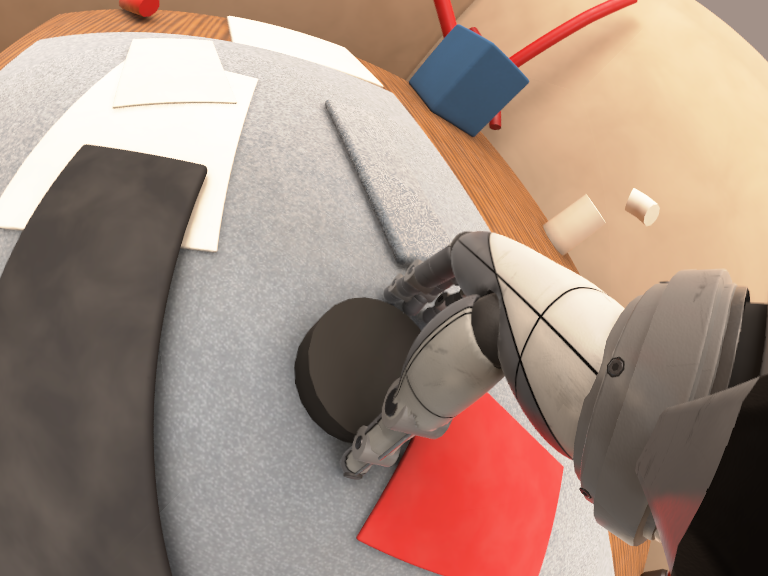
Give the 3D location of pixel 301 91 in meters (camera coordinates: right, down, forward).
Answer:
(-0.119, -0.285, 0.340)

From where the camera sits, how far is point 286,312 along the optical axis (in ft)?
0.575

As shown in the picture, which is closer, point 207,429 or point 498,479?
point 207,429

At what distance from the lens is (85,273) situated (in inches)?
3.67

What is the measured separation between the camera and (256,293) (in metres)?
0.169

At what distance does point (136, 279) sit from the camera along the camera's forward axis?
11.2 cm

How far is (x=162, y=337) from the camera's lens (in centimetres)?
12.2

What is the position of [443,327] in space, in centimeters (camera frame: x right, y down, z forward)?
(1.9, 1.2, 8.9)

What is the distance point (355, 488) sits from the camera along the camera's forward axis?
140mm

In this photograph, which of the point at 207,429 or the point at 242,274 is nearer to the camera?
the point at 207,429

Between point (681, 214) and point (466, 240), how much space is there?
1268 mm

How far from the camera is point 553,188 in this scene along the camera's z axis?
1103 mm

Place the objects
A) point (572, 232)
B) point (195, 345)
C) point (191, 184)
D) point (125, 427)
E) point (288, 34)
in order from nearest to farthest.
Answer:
point (125, 427) < point (195, 345) < point (191, 184) < point (288, 34) < point (572, 232)

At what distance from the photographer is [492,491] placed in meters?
0.183

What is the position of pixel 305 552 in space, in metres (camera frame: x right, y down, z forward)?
(-0.042, 0.140, 0.104)

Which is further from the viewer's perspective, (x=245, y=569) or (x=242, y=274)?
(x=242, y=274)

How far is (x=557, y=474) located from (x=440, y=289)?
0.852 ft

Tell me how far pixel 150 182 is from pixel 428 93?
88.2 centimetres

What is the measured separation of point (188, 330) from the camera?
133mm

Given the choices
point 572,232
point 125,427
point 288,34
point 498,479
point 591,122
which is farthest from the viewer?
point 591,122

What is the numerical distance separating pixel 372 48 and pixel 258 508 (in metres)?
2.106

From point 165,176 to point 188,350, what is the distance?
12.2 centimetres

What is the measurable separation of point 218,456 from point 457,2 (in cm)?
228.1
